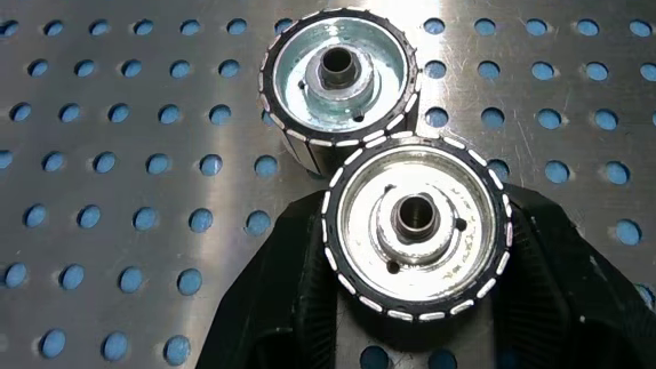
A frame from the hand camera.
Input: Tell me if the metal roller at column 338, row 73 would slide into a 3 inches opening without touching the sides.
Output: Yes.
